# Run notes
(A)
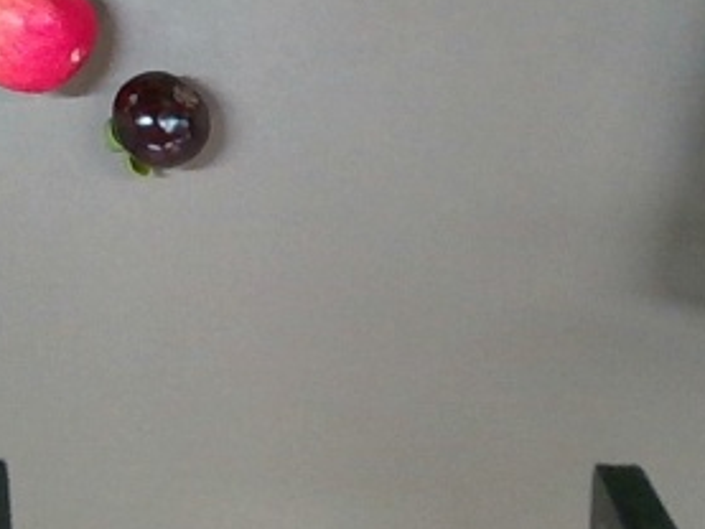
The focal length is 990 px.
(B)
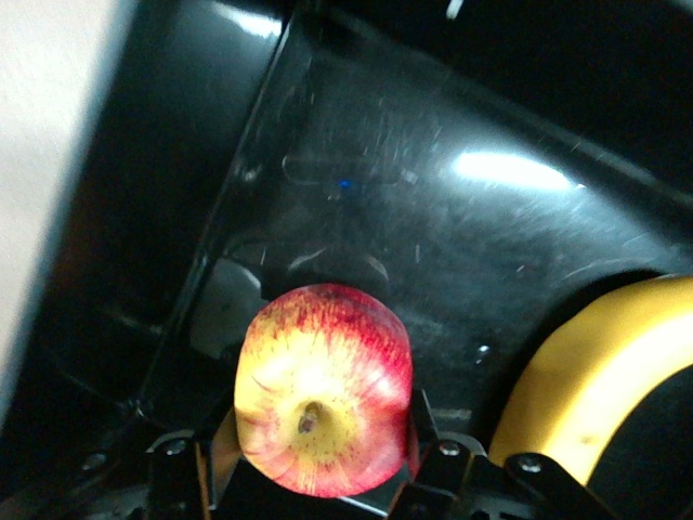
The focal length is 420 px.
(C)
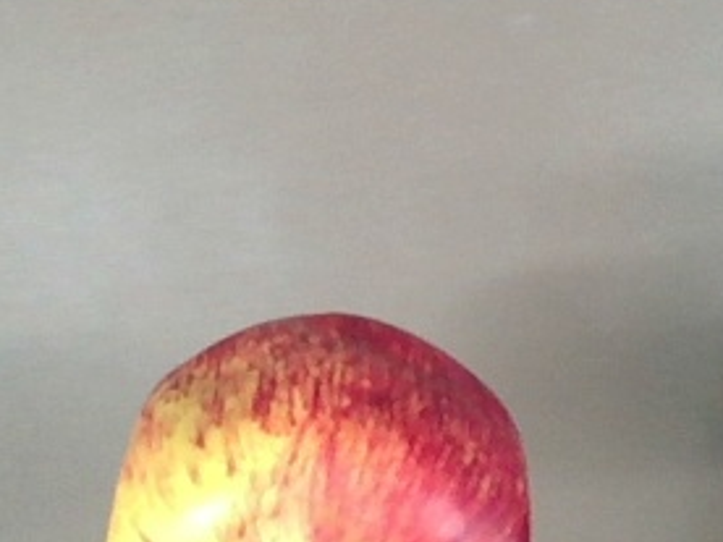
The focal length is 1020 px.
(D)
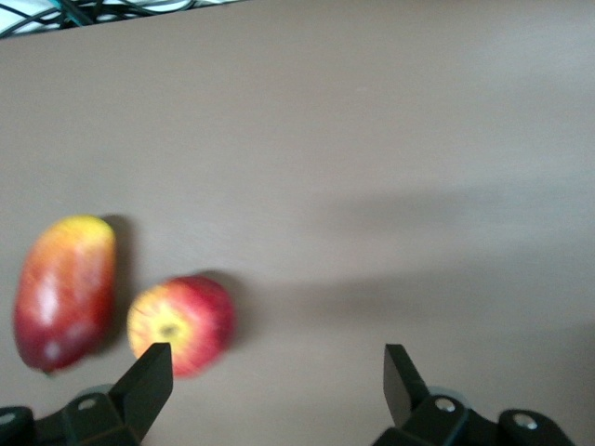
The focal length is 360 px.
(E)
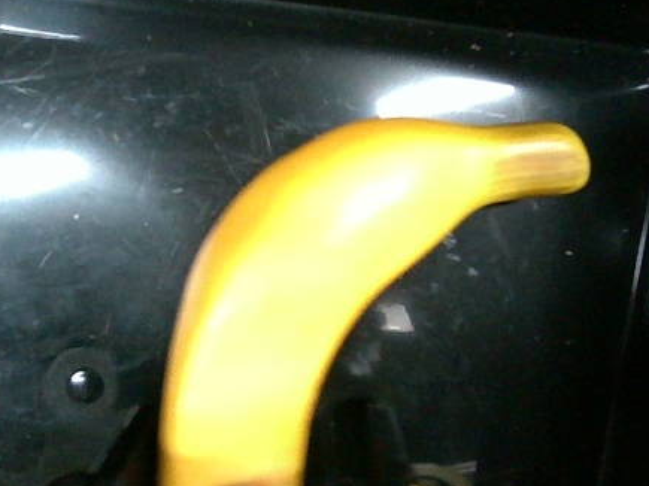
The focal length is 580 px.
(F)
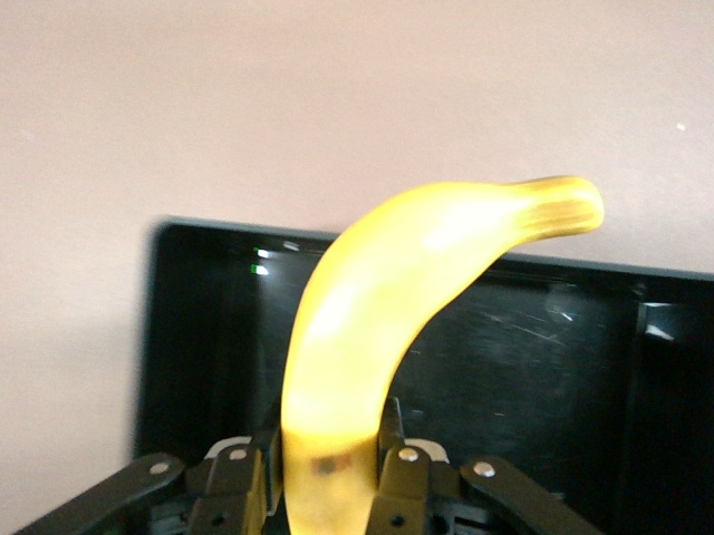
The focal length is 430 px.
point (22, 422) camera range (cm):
34.4
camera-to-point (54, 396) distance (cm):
34.2
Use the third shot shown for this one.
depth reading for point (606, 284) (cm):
35.9
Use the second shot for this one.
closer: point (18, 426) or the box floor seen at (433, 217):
point (18, 426)
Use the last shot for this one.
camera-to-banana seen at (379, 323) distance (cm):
12.8
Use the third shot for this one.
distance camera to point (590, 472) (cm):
36.4
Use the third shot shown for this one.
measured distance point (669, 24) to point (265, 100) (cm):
14.4
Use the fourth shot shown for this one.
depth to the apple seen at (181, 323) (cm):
24.0
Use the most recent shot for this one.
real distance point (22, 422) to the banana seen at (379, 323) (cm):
36.7
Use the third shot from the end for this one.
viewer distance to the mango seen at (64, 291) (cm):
25.4
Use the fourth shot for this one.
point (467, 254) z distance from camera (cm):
29.3
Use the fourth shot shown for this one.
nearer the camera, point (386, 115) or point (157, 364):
point (157, 364)
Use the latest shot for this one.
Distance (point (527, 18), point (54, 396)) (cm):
46.1
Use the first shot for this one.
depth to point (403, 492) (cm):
67.5
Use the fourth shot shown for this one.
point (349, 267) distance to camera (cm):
29.6
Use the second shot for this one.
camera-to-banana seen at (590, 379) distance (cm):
17.8
